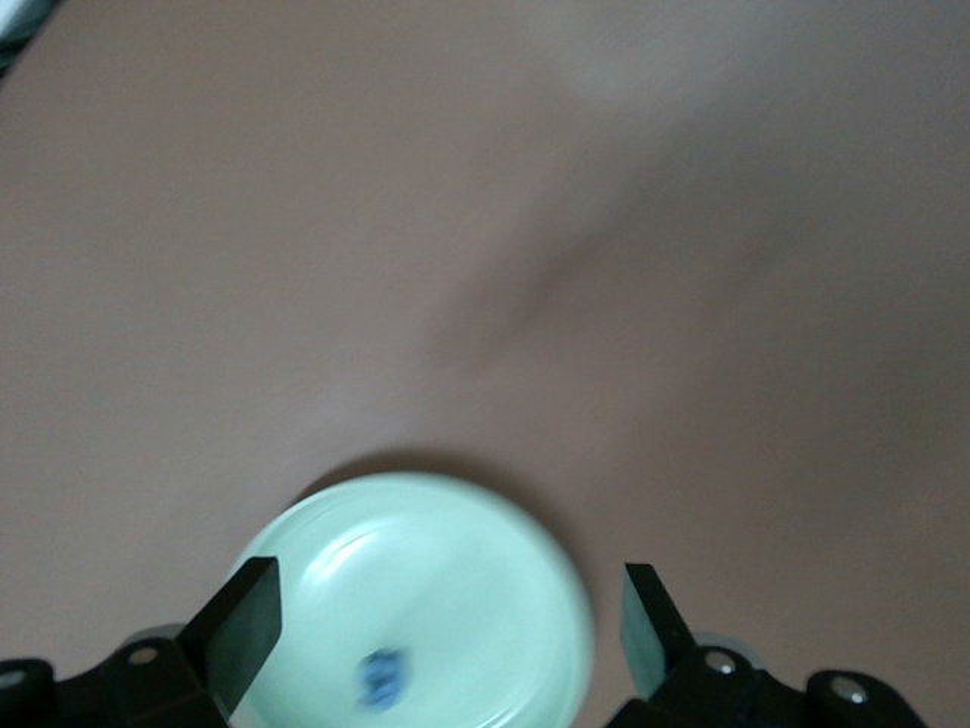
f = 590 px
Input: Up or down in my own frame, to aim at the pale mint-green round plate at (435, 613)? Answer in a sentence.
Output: The gripper, to aim squarely at the pale mint-green round plate, must move in the image down.
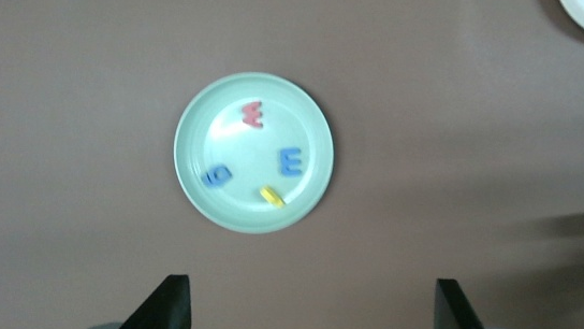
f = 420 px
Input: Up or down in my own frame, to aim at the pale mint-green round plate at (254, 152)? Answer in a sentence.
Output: The gripper, to aim squarely at the pale mint-green round plate, must move in the image up.
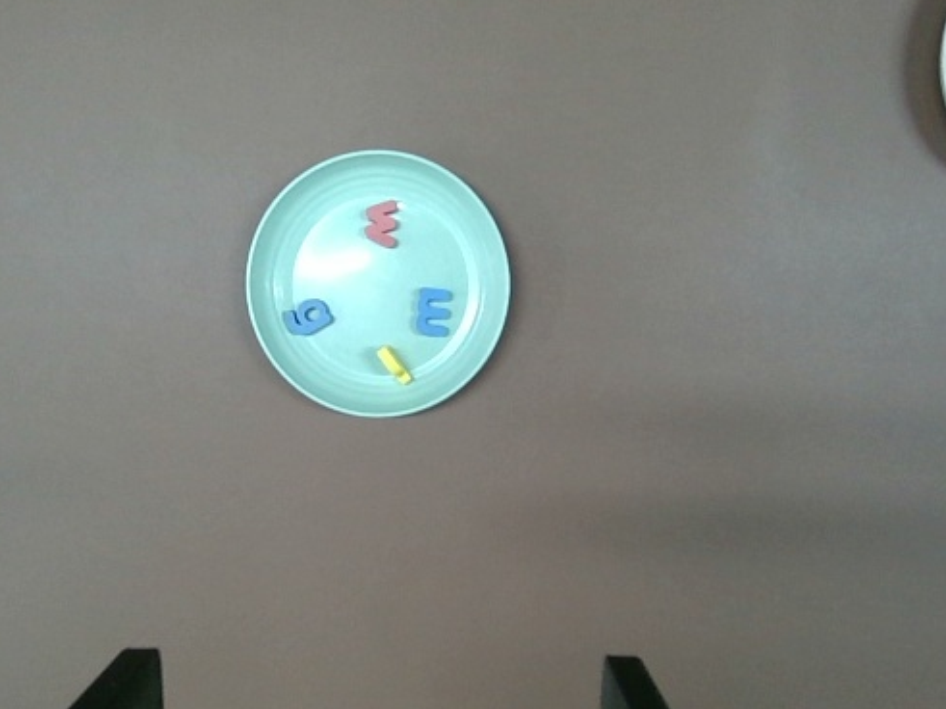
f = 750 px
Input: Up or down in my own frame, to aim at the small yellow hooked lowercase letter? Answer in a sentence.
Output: The gripper, to aim squarely at the small yellow hooked lowercase letter, must move in the image up.
